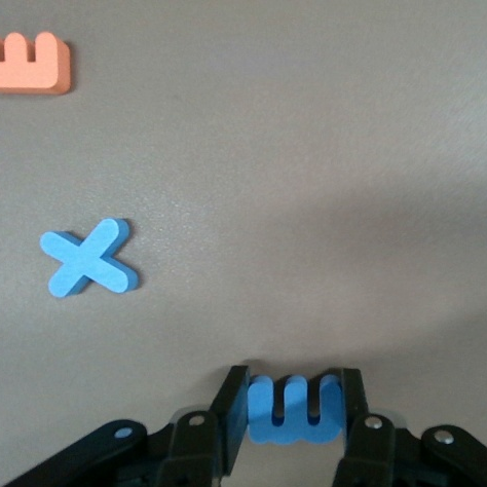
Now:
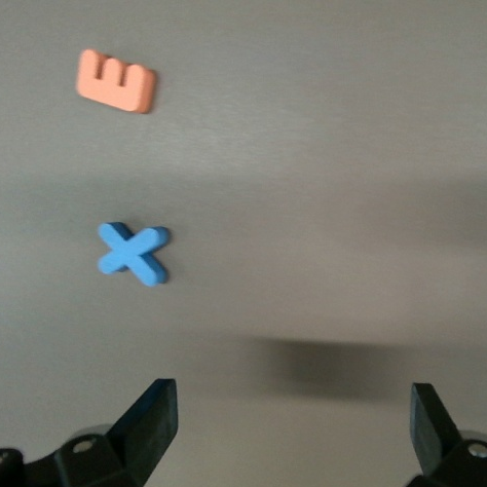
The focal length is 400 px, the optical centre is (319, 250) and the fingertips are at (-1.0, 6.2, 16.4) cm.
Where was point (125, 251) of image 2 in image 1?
[81, 259]
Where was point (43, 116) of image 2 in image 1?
out of view
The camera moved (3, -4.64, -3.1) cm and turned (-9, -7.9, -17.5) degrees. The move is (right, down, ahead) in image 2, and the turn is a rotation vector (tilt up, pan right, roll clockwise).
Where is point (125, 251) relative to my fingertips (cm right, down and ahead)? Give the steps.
Match in image 1: (81, 259)
Lens distortion: small
Corrected for the turn = (81, 259) rotated by (9, 7.9, 17.5) degrees = (163, 137)
Parallax in y = 137 - 251 = -114 px
Pixels from centre = 137 - 250 = -113 px
Depth = (focal length · move down - pixels from centre · move ahead) / parallax = (400 · (-4.64) - (-113) · (-3.1)) / (-114) = (-1856 - 350.3) / (-114) = -2206.3 / (-114) = 19.4 cm
Right of the camera = (x - centre x) · depth / focal length = (125 - 319) · 19.4 / 400 = -9.4 cm
Down from the camera = (y - centre y) · depth / focal length = (251 - 250) · 19.4 / 400 = 0.0 cm
From the fingertips = (right, down, depth) - fingertips = (-9.4, 0.0, 19.4) - (-1.0, 6.2, 16.4) = (-8.4, -6.2, 3.0) cm
Would closing now pinch that exact spot? no
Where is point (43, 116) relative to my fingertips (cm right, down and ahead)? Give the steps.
Match in image 1: out of view, so can't triangulate
Depth by eye ≈ 19.3 cm
Right of the camera ≈ -13.5 cm
Down from the camera ≈ -6.6 cm
From the fingertips = (right, down, depth) - fingertips = (-13.5, -6.6, 19.3) - (-1.0, 6.2, 16.4) = (-12.5, -12.8, 2.9) cm
Would closing now pinch that exact spot? no
